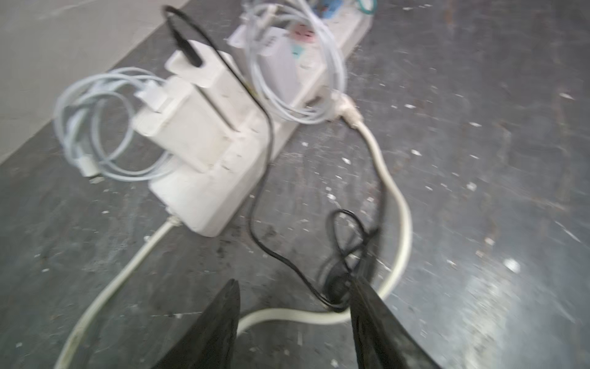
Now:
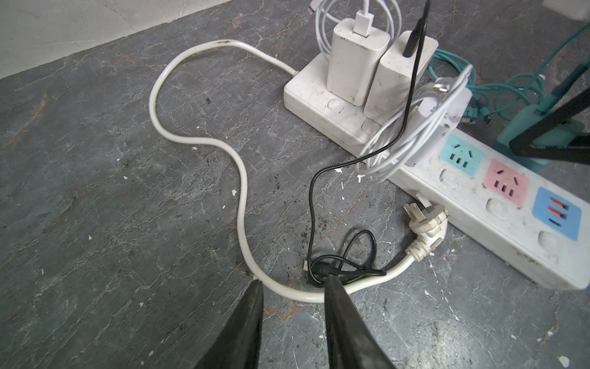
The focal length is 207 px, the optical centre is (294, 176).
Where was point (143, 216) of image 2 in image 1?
[65, 300]
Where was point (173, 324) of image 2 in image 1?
out of view
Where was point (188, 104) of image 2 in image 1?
hidden
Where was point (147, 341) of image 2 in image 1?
out of view
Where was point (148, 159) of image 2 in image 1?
[64, 241]
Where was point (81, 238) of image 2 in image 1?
out of view
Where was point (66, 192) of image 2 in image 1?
out of view
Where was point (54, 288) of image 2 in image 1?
out of view
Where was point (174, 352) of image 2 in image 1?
out of view
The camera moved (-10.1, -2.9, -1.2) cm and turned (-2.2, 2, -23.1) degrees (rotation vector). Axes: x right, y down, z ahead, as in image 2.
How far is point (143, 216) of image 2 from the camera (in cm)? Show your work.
Match in image 1: (65, 300)
Lens distortion: small, but non-square pixels can throw off triangulation
Depth ≈ 20.1 cm
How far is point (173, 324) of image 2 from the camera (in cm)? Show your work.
Match in image 1: out of view, so can't triangulate
Depth ≈ 16.6 cm
